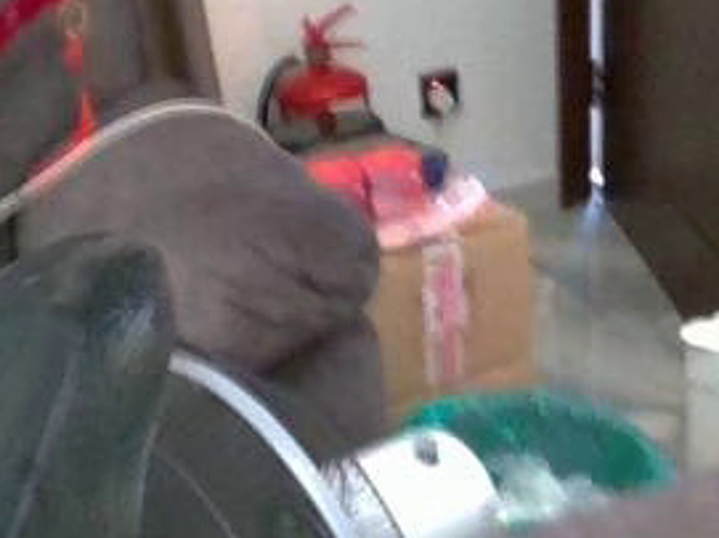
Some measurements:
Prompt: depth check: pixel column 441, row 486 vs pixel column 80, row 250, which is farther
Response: pixel column 441, row 486

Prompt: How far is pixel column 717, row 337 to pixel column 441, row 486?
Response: roughly 415 millimetres

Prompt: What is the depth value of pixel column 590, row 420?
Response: roughly 1079 millimetres

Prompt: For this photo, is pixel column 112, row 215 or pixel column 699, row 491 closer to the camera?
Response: pixel column 699, row 491

